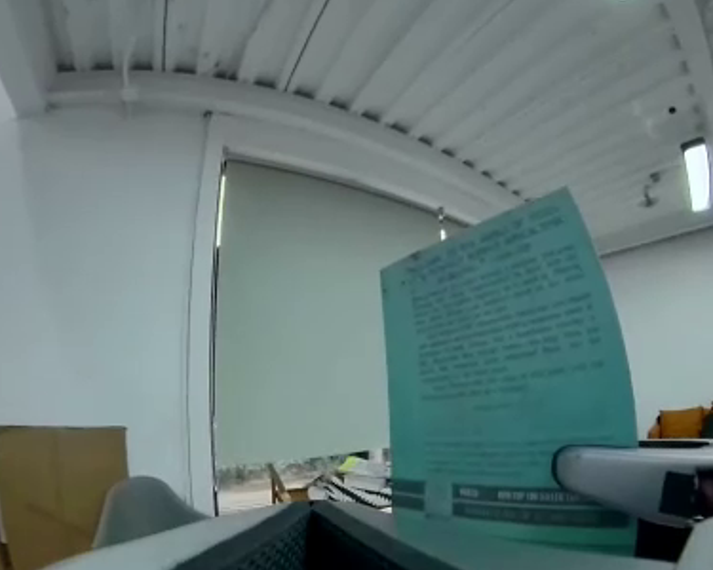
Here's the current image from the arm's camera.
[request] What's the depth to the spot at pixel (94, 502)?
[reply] 60.4 cm
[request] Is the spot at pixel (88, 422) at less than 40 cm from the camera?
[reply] No
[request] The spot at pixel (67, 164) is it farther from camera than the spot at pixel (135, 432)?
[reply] Yes
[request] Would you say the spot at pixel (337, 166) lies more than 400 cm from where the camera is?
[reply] No
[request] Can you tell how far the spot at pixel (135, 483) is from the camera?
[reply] 72.2 cm
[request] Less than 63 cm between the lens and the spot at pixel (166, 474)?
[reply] No
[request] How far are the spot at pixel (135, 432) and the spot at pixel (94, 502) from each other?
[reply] 35.0 cm
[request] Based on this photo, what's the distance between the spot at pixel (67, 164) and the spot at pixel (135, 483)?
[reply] 158.7 cm
